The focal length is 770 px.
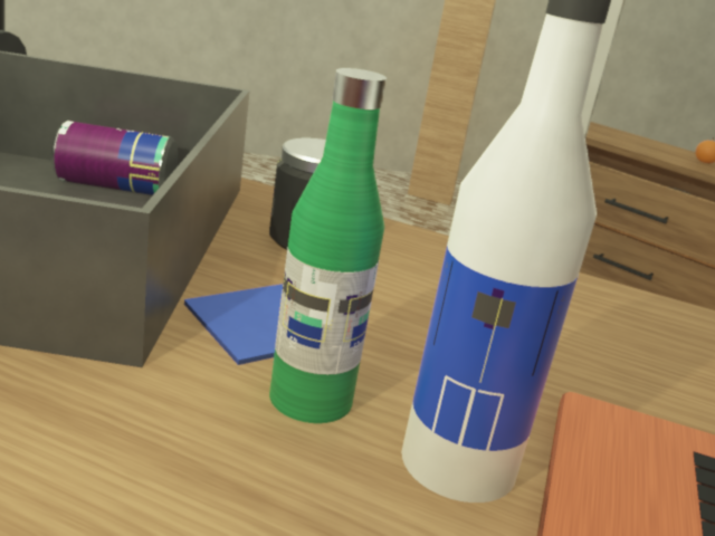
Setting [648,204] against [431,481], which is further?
[648,204]

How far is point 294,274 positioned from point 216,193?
0.289m

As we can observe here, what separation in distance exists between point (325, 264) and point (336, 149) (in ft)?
0.231

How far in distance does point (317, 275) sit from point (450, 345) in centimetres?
9.4

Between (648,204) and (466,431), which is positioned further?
(648,204)

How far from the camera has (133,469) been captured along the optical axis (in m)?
0.456

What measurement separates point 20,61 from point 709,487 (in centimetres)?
79.3

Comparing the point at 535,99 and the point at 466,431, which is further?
the point at 466,431

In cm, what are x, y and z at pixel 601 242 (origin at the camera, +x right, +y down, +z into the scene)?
(62.1, -6.4, 198.9)

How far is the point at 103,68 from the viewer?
85.7 centimetres

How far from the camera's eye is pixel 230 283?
0.696 metres

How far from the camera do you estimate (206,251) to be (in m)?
0.746

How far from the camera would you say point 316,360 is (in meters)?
0.505

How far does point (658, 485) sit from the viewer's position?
50.5 centimetres

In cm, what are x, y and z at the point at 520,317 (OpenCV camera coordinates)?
(8.9, 2.7, 42.5)

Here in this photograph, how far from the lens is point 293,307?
49.8 centimetres

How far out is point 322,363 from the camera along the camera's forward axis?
1.659ft
